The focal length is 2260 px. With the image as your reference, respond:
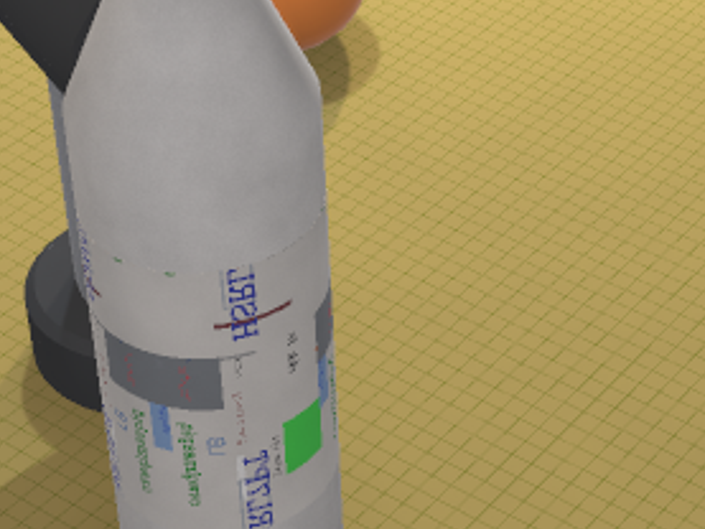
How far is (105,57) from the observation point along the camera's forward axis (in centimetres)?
64.6

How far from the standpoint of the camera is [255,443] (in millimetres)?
715

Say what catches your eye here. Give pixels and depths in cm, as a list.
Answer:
- bottle (202, 217): 65.5 cm

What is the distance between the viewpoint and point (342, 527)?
787 millimetres

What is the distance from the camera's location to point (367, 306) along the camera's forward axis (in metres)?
0.886

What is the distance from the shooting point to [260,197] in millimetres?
658

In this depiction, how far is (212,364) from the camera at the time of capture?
691mm

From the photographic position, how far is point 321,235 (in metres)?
0.694

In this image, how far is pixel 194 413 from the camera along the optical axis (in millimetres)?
704
